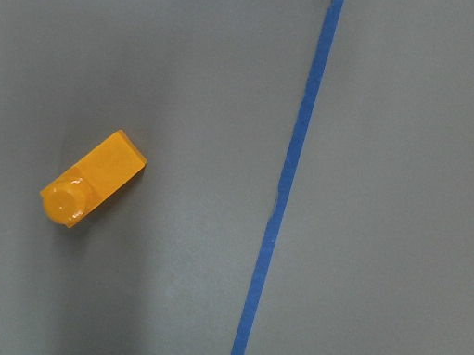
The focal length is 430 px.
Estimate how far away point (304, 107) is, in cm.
31.1
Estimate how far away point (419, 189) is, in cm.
31.5
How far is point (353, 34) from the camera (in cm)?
30.6
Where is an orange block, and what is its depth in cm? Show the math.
Position in the image: (91, 179)
Opposite edges: (48, 216), (134, 146)
Span in pixels = sqrt((134 - 48)**2 + (216 - 146)**2) = 111 px
Real span ~ 7.2 cm
Depth = focal length * real span / span in pixels = 430 * 7.2 / 111 = 27.9 cm
